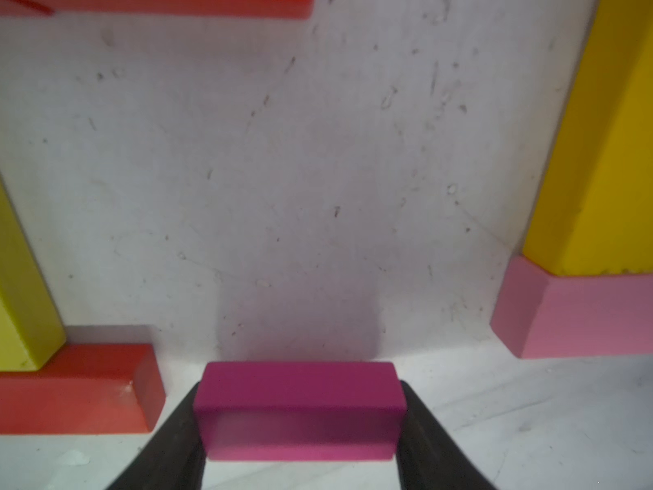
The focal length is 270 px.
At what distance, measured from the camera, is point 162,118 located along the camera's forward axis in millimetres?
69

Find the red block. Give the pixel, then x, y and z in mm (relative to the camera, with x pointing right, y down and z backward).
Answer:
(57, 388), at (-90, 45, -85)

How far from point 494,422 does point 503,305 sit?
6.5cm

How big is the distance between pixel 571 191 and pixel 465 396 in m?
0.087

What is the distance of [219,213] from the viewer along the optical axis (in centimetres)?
8.1

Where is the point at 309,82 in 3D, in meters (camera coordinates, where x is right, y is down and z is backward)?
(-0.005, -0.039, -0.070)

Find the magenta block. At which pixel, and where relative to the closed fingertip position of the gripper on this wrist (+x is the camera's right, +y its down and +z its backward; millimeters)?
(297, 409), offset (0, -6, 18)

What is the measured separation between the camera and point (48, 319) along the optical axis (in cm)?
8.5

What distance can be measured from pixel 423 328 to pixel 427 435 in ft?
0.127

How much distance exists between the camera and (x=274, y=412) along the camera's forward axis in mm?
77

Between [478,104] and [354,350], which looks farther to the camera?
[354,350]

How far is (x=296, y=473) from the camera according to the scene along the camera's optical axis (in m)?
0.138

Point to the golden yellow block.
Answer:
[630, 140]

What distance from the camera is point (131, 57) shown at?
0.063m

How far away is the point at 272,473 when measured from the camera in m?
0.137

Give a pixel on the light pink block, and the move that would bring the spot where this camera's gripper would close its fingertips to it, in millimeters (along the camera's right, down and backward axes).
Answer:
(604,309), offset (91, -31, 6)

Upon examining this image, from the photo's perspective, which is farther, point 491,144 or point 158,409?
point 158,409

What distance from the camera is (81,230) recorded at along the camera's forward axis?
0.259 feet

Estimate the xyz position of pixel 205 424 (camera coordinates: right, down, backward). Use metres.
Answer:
(-0.035, 0.048, -0.077)
